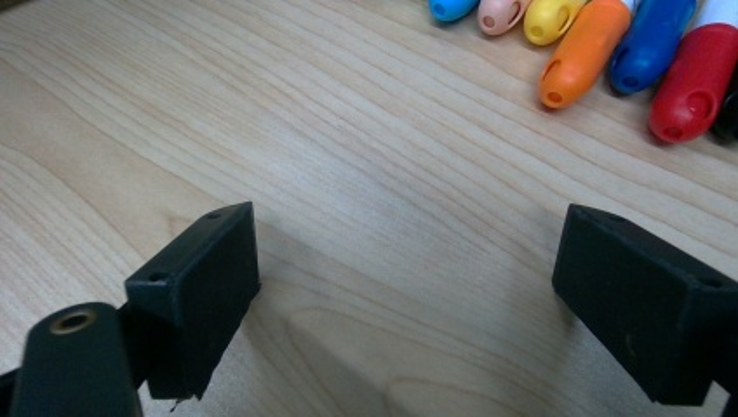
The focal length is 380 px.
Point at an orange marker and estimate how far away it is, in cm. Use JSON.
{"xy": [580, 58], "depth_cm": 11.9}
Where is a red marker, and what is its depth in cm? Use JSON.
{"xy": [684, 108], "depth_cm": 11.1}
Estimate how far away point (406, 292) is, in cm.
10.0
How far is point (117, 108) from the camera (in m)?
0.131
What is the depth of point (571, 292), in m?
0.088
